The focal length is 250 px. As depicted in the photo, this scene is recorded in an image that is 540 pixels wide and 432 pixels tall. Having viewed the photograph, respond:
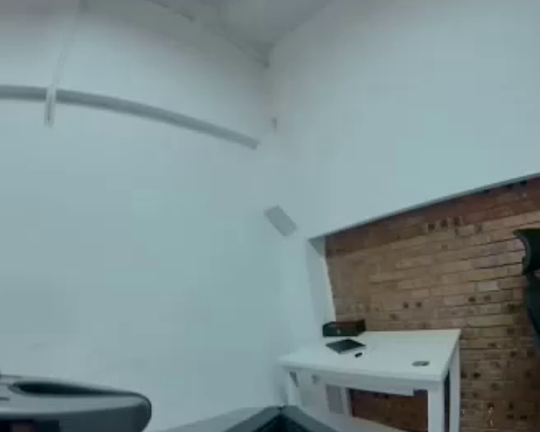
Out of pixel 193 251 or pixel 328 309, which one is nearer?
pixel 193 251

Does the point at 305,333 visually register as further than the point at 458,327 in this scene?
Yes

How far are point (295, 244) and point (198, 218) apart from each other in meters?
0.647

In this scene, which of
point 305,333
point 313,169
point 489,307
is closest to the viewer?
point 489,307

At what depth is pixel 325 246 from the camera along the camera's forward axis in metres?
1.702

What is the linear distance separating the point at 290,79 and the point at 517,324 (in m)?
2.113

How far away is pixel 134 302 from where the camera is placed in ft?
3.251

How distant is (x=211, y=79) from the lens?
1.701m

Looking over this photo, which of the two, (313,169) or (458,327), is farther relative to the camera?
(313,169)

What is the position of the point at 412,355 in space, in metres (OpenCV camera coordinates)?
(0.582, 0.536, 0.802)

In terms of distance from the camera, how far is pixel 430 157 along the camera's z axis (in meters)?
1.119

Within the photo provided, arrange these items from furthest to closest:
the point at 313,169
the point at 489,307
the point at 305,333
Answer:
the point at 313,169 → the point at 305,333 → the point at 489,307

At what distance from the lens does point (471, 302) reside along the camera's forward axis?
3.175 feet

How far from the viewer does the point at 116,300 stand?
0.946 meters

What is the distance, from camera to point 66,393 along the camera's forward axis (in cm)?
12.1

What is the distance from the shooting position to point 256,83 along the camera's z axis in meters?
1.997

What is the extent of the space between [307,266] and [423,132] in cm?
101.2

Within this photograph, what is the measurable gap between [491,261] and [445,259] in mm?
234

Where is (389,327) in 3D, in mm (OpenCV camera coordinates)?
(710, 628, 1264)

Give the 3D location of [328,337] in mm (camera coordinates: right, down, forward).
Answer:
(369, 749, 1406)

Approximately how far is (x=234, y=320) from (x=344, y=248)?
2.764ft

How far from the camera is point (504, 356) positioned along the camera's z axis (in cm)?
77.9

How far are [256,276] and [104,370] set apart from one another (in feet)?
3.064
